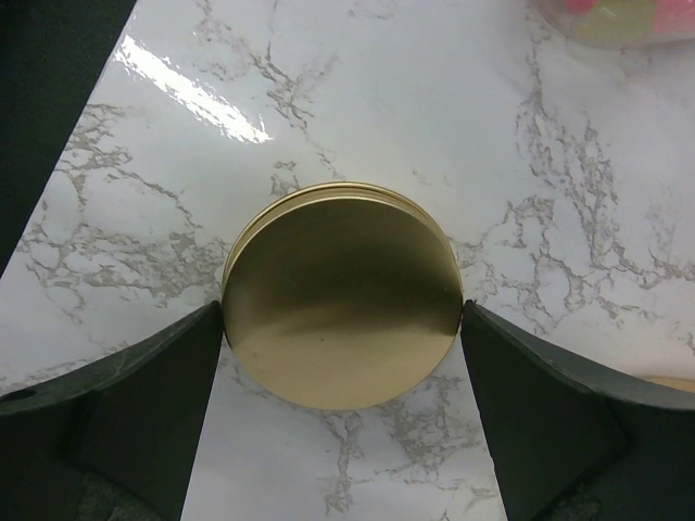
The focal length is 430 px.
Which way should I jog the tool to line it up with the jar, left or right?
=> Right.
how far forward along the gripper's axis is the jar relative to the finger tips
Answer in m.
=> 0.056 m.
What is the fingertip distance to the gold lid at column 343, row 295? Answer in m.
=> 0.013 m.
